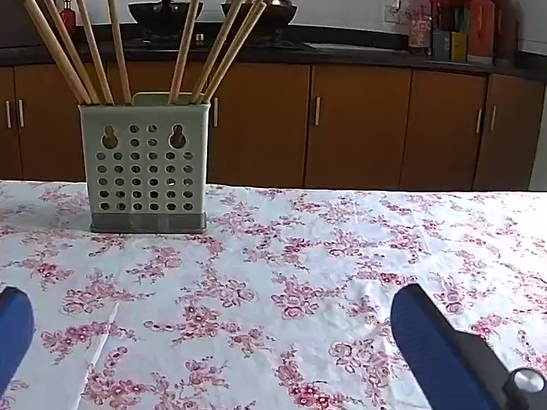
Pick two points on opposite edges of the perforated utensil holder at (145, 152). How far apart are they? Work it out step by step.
Physical size ≈ 12.6 cm
Edges: (85, 162), (206, 162)
Size in the image = 206 - 85 = 121 px
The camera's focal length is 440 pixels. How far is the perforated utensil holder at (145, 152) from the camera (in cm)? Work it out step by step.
Distance = focal length * physical size / size in the image = 440 * 12.6 / 121 = 45.8 cm
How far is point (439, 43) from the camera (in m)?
1.871
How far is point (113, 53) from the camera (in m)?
1.522
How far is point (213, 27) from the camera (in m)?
1.891
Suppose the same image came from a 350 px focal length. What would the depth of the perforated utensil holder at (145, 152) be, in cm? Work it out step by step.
Distance = focal length * physical size / size in the image = 350 * 12.6 / 121 = 36.4 cm
